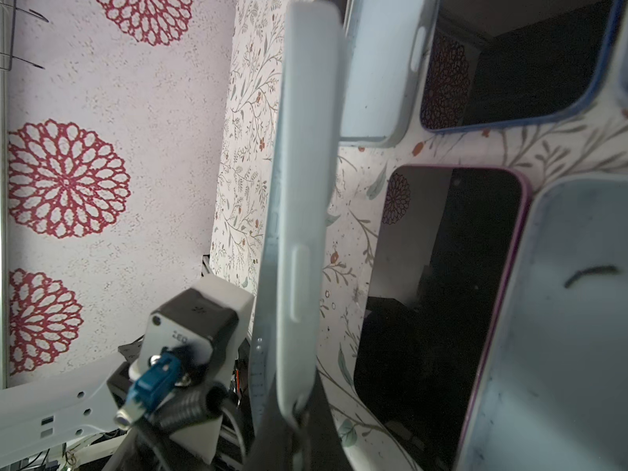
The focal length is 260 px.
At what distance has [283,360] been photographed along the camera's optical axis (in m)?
0.066

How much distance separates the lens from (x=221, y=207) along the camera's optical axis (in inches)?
20.87

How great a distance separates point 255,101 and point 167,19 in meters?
0.324

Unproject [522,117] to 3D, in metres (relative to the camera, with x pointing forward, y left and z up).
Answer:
(0.116, -0.087, 0.046)

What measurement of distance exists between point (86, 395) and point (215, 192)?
0.465 meters

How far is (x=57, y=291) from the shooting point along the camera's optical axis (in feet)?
1.675

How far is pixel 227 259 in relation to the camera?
0.481m

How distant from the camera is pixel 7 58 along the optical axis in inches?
15.25

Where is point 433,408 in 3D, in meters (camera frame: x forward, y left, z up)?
(0.143, -0.061, -0.084)

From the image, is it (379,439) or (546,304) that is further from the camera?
(379,439)

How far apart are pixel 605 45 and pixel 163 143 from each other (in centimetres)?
64.6

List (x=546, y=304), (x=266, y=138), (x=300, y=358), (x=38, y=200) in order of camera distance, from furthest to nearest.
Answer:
(x=38, y=200) → (x=266, y=138) → (x=546, y=304) → (x=300, y=358)

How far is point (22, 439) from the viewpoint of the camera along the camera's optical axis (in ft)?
0.732

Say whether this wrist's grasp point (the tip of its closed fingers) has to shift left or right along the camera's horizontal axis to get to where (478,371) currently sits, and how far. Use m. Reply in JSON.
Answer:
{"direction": "right", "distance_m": 0.080}

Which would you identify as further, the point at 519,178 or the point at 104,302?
the point at 104,302

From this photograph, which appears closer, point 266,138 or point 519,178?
point 519,178

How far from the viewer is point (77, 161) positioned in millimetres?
482

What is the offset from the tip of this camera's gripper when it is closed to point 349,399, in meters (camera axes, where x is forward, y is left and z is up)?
(0.106, -0.031, -0.066)

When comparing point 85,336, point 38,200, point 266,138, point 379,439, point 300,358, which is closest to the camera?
point 300,358

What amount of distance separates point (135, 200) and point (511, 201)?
64.9 cm

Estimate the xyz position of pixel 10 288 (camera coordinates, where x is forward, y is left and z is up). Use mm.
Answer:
(469, 584, -95)

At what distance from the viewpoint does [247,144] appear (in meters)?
0.418

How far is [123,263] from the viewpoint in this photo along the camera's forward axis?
1.856ft

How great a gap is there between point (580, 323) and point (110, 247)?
0.698m

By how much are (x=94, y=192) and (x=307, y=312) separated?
64.0 centimetres

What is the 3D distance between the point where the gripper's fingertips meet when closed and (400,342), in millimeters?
85

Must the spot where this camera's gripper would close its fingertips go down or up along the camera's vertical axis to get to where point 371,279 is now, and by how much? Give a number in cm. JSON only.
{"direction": "up", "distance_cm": 2.2}
